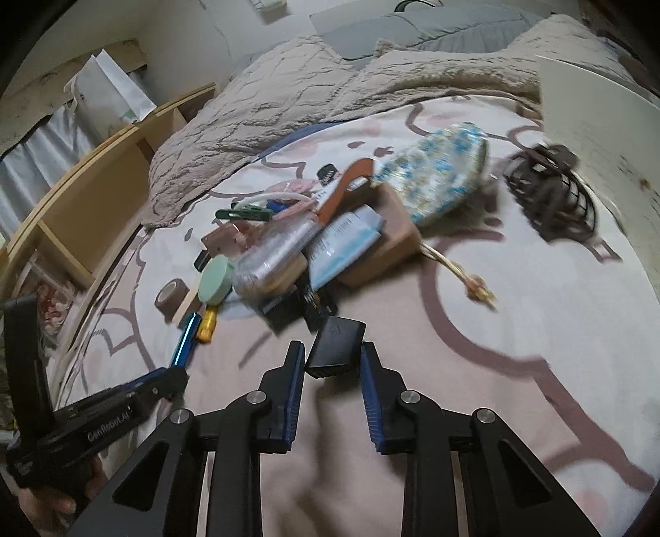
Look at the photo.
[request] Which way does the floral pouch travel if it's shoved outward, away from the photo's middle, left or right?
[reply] right
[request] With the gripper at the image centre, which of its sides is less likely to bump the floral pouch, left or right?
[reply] left
